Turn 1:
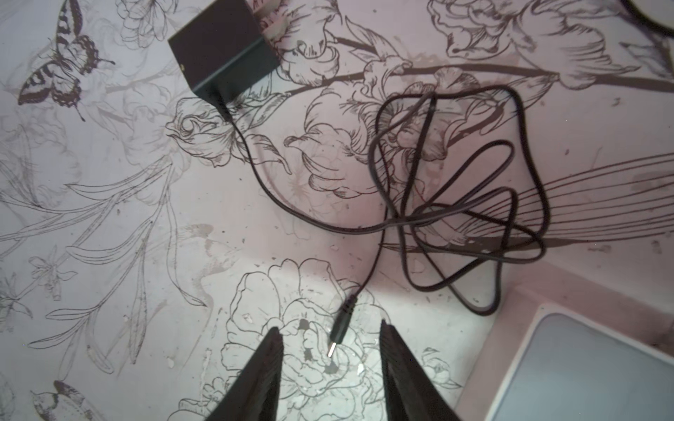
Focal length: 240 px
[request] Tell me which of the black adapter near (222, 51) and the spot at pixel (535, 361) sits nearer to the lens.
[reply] The spot at pixel (535, 361).
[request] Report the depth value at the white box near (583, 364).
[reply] 10.1 cm.
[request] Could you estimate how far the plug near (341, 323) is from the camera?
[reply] 13.6 cm.
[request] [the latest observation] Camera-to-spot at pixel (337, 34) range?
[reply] 14.1 cm.
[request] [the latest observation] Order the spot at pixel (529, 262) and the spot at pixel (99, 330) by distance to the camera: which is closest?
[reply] The spot at pixel (529, 262).
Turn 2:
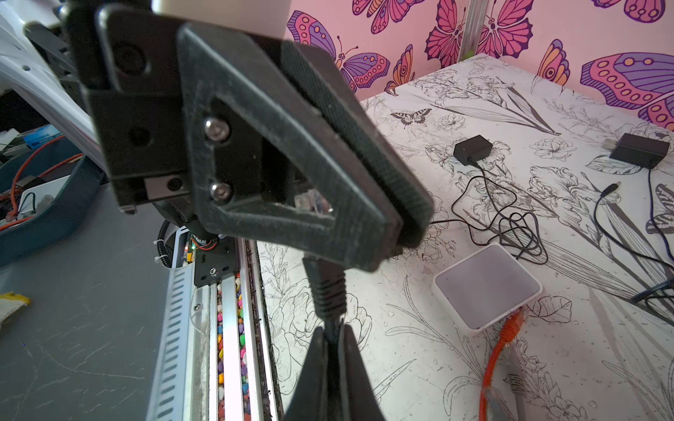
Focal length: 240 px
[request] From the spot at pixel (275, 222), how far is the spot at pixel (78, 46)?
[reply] 7.1 cm.
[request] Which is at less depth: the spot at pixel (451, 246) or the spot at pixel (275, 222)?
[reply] The spot at pixel (275, 222).
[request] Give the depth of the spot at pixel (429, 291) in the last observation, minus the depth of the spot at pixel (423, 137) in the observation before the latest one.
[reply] 17.8 cm.
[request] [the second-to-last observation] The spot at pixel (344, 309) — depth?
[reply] 13.7 cm.
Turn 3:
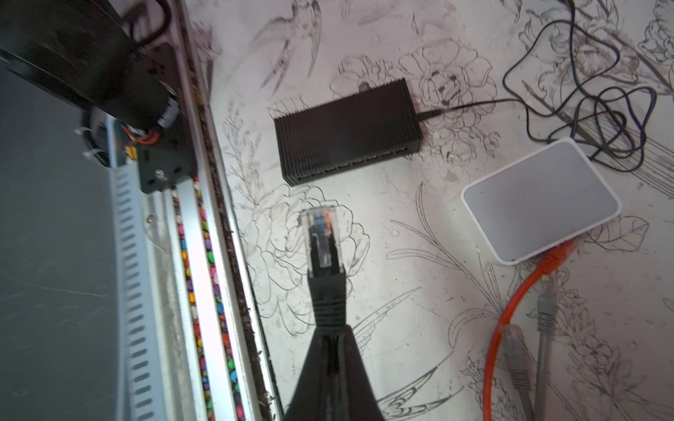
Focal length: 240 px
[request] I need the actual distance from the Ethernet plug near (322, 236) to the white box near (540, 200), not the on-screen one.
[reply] 21.2 cm.
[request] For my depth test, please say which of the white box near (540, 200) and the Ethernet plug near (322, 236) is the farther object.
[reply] The white box.
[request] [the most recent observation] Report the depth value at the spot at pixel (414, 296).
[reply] 21.7 cm.
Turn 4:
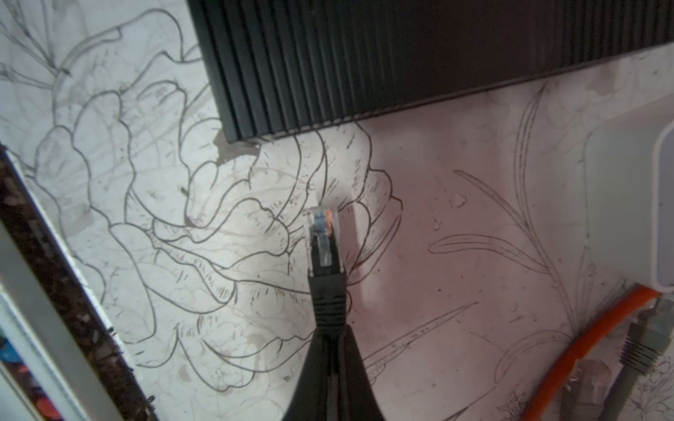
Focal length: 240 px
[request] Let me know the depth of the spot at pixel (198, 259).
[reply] 9.6 cm.
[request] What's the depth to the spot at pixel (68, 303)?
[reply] 10.6 cm.
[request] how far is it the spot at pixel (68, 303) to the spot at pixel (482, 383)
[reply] 20.6 cm.
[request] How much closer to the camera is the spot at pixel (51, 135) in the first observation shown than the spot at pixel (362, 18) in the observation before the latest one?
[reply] 11.3 cm.
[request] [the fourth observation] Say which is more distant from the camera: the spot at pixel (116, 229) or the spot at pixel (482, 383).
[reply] The spot at pixel (482, 383).
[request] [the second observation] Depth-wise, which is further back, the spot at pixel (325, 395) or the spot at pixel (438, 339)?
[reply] The spot at pixel (438, 339).
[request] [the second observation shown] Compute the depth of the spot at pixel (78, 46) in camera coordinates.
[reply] 6.6 cm.
